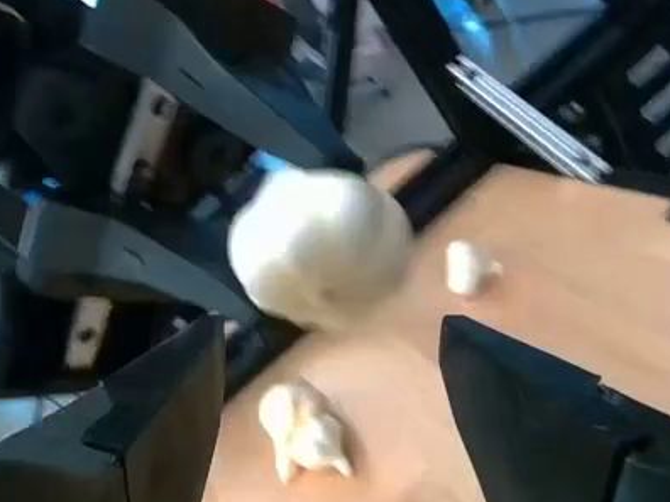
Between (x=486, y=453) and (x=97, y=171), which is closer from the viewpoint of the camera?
(x=486, y=453)

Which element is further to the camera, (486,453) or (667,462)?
(486,453)

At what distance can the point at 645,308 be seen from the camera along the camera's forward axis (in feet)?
1.065

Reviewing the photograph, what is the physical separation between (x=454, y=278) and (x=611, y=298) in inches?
4.11

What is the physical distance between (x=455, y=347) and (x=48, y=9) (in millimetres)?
139

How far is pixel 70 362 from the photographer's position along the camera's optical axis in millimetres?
174

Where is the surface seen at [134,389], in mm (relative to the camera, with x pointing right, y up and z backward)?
(-26, -18, -69)

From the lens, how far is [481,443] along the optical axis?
9.5 centimetres

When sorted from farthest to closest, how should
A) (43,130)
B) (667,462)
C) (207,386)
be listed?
(43,130), (207,386), (667,462)

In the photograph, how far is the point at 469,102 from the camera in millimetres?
491

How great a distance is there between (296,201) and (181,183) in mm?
89

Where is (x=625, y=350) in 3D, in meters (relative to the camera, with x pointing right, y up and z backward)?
(0.157, -0.054, -0.311)

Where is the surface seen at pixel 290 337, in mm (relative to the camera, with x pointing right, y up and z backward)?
(-42, -78, -499)

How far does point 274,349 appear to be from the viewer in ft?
1.630

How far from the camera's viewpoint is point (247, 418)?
0.460 m

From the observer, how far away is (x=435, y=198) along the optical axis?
52.1cm

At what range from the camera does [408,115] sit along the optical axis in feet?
8.918

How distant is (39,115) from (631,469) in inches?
6.15

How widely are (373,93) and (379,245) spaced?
335.7 centimetres

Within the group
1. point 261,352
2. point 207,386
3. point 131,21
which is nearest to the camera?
point 207,386

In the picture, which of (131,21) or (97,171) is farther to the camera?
(97,171)

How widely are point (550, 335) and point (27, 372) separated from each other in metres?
0.294

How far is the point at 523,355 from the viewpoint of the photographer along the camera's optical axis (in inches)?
3.41
